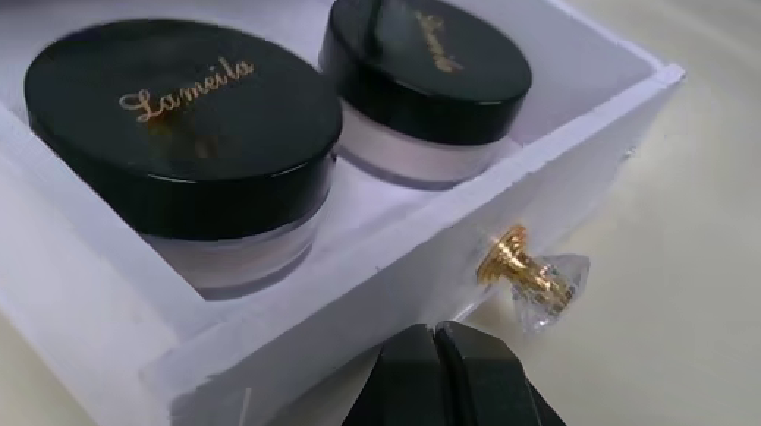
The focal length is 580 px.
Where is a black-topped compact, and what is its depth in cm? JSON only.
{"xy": [433, 85], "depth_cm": 12.3}
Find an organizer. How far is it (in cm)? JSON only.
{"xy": [182, 375], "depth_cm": 5.7}
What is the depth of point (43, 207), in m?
0.067
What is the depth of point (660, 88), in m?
0.132
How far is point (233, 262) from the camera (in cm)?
9.9
